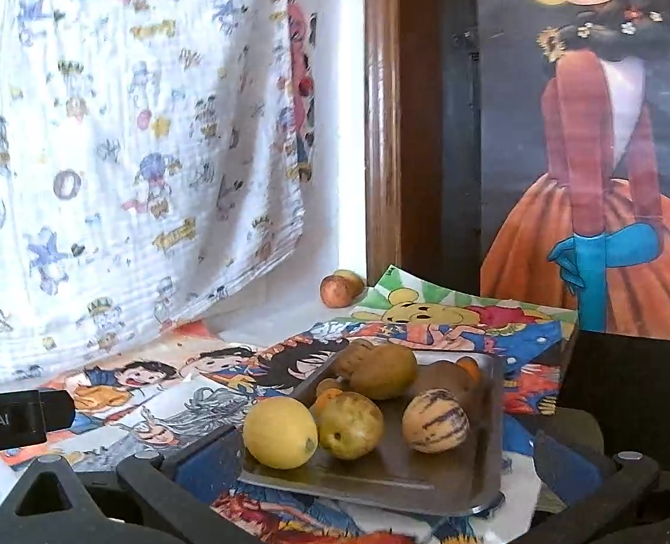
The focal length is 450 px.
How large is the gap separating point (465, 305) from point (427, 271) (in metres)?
0.222

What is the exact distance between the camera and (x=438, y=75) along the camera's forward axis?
968 mm

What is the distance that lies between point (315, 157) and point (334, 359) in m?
0.458

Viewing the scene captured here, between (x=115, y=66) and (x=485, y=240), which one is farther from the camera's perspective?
(x=485, y=240)

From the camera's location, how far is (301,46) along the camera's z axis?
2.501 ft

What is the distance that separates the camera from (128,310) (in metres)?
0.513

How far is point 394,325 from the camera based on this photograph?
2.036 ft

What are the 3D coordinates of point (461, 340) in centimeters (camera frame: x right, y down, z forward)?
(16.0, 8.6, 54.8)

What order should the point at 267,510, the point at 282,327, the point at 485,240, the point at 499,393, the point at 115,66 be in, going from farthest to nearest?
the point at 485,240, the point at 282,327, the point at 115,66, the point at 499,393, the point at 267,510

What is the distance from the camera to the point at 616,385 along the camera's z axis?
2.758 ft

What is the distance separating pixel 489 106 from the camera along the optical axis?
3.008ft

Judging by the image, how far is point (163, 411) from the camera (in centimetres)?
40.4

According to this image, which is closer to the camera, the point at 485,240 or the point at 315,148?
the point at 315,148

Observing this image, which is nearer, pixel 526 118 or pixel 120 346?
pixel 120 346

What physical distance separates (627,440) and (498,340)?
2.138 ft

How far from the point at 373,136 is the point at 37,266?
2.096 feet

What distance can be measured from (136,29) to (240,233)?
345 mm

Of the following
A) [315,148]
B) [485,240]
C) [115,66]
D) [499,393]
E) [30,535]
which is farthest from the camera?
[485,240]

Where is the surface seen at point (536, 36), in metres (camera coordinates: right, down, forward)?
(0.423, -0.538, 0.826)

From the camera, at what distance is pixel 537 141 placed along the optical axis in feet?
2.853

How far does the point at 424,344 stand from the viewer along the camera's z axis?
561 millimetres

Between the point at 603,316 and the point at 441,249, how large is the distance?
405 millimetres

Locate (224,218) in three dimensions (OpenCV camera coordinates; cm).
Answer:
(-16.5, -8.1, 65.4)
